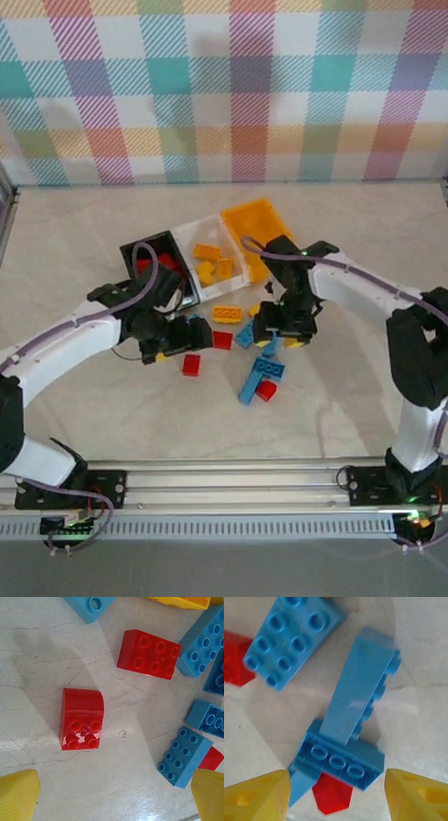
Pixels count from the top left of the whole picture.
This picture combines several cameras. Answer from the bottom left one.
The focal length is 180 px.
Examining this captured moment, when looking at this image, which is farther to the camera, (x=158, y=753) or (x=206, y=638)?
(x=158, y=753)

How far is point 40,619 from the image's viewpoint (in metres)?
0.130

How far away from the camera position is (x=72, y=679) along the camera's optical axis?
0.152 m

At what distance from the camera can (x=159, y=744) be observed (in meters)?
0.214

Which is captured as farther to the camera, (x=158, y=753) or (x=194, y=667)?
(x=158, y=753)

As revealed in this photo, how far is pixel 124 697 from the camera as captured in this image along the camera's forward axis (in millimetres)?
176

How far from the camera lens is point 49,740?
0.526 ft

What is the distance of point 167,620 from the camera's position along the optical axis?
0.550 ft

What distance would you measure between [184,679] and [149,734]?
0.234 feet

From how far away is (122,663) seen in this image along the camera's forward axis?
0.153m

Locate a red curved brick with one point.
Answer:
(81, 719)

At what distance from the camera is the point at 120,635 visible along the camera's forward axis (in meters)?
0.156

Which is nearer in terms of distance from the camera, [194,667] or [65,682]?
[65,682]

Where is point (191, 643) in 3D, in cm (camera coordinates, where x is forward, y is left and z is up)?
(16.3, -7.2, 5.9)

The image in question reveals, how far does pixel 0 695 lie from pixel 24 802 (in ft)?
0.286

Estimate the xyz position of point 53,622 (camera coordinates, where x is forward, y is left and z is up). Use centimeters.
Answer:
(13.3, 4.3, 6.3)

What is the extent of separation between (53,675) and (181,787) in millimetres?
178

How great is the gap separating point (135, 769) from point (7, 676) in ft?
0.523
